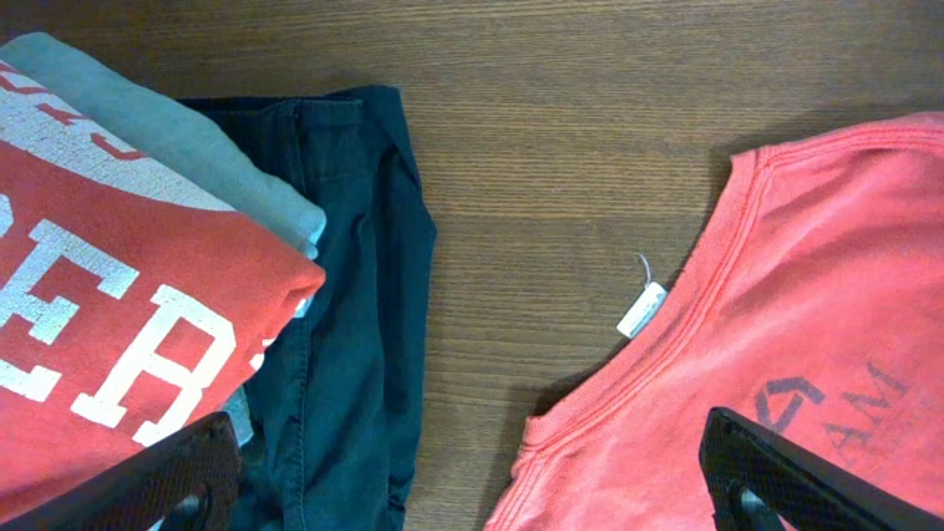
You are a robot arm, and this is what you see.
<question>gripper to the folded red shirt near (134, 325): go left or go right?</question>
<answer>Left.</answer>
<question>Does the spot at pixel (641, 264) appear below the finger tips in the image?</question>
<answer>No.</answer>
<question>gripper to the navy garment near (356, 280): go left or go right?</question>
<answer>Left.</answer>
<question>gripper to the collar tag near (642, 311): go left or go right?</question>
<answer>Right.</answer>
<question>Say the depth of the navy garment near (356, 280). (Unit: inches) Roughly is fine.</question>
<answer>Roughly 10 in.</answer>
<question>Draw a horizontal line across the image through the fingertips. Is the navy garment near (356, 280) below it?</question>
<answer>No.</answer>
